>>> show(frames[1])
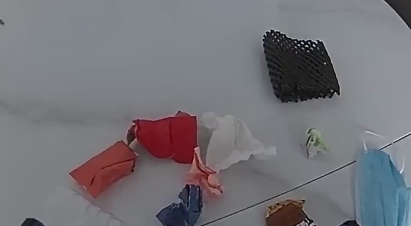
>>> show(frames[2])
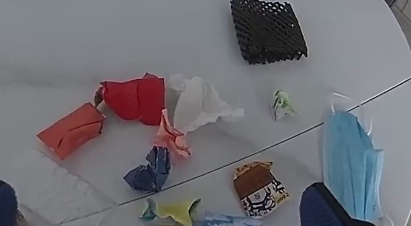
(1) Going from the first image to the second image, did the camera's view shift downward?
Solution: yes
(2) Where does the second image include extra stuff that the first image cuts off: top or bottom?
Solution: bottom
